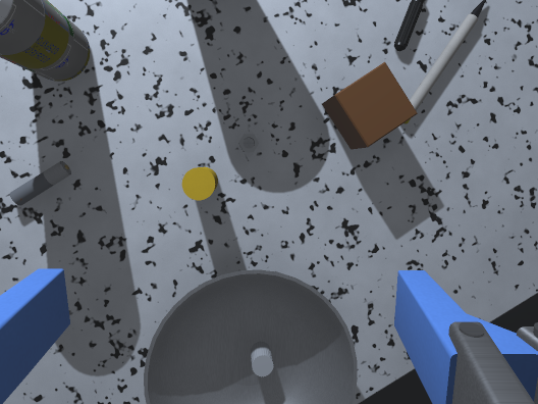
**what in-plane offset gets the end effector aligned with the cap in the wrist cam view
Answer in metres. Count left and up as positive.**
(-0.002, -0.173)

**Move the end effector until it points at the block — how far in each direction, sideways and vertical (metres)? Positive means left and up.**
(-0.090, 0.036)

**What's the approach distance from the fingertips to the cylinder at column 200, row 183 (metres)?**
0.197

**What depth does the camera see the cap at (metres)?**
0.347

**Teleop check — nudging the hand 0.1 meters forward, would it still be short of the battery? Reply YES or NO.**
YES

**Along the direction of approach, how far does the block lie ahead of the tips (metres)?**
0.232

**Along the gripper's axis, how far is the pen ahead of the jaws (metres)?**
0.292

